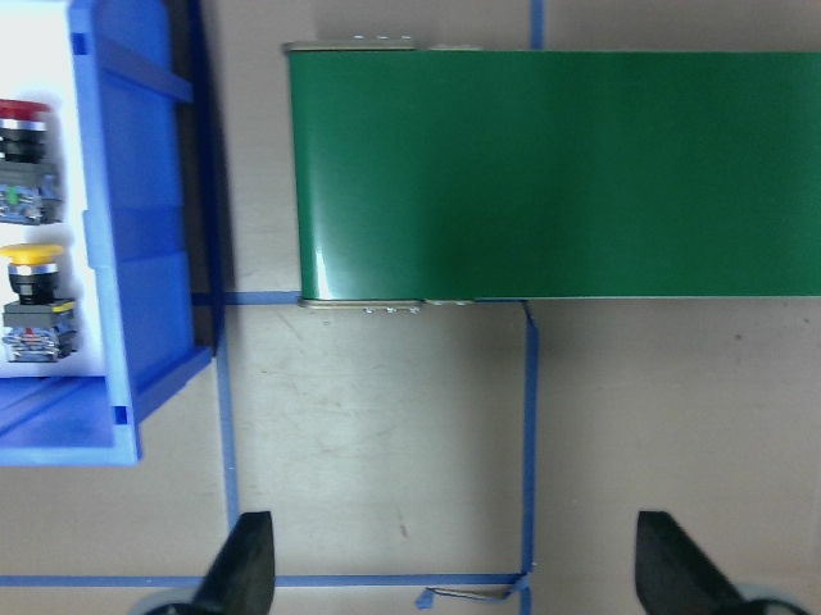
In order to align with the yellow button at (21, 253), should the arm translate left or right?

left

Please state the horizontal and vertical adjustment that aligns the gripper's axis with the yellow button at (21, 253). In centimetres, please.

left by 26.9 centimetres, up by 6.8 centimetres

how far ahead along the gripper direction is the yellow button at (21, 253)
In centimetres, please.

approximately 23.2 centimetres

